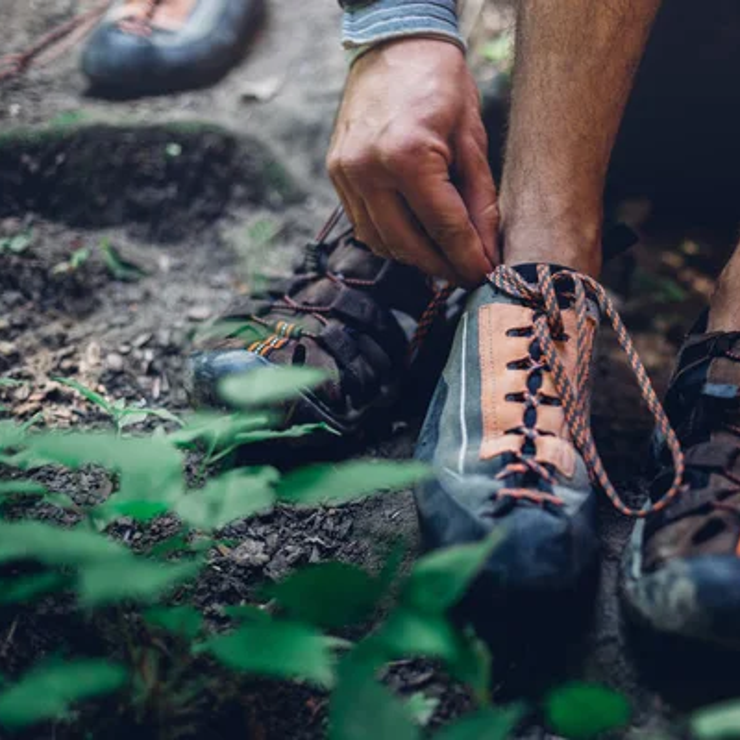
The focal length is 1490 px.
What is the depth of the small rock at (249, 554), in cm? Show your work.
Edge pixels: (228, 554), (270, 557)
True size ≈ 2.5 cm
Size in the image = √((270 - 228)² + (557 - 554)²) = 42 px
Distance = focal length · true size / size in the image = 1490 · 2.5 / 42 = 88.7 cm
